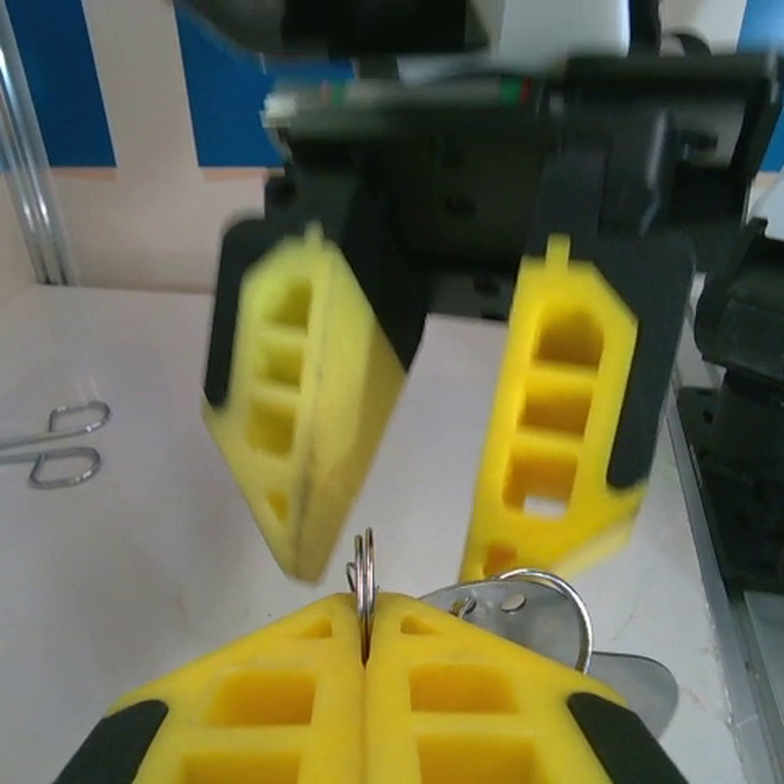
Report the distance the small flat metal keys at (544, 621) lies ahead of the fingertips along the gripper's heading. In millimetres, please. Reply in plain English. 6 mm forward.
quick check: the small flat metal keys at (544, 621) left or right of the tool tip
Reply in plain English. I'd say right.
